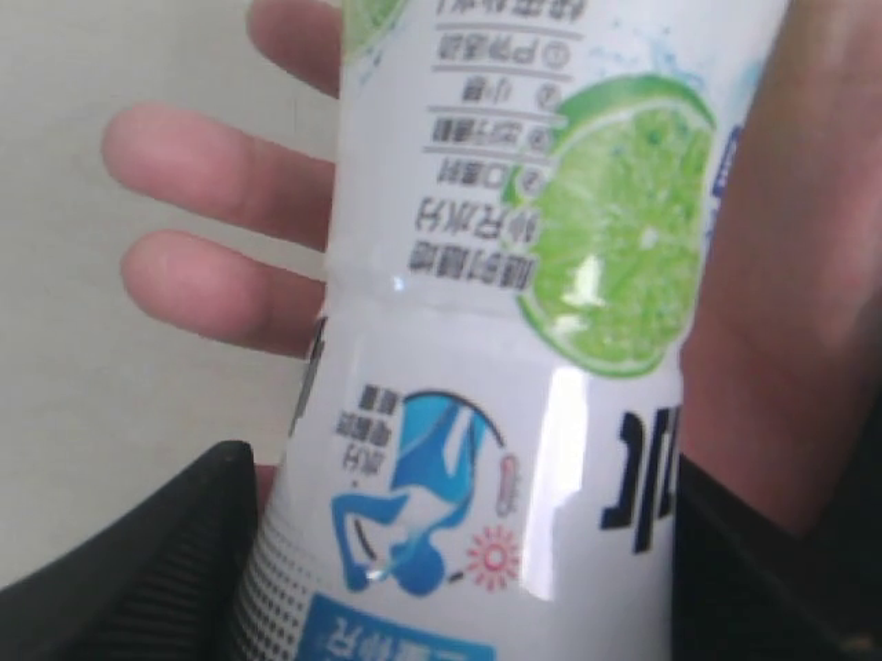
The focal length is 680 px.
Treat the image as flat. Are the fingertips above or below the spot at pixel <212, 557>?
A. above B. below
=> A. above
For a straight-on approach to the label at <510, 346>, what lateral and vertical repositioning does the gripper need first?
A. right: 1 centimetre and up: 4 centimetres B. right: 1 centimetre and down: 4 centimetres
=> A. right: 1 centimetre and up: 4 centimetres
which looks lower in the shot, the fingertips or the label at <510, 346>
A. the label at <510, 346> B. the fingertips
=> B. the fingertips
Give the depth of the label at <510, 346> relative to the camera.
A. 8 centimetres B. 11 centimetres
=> A. 8 centimetres
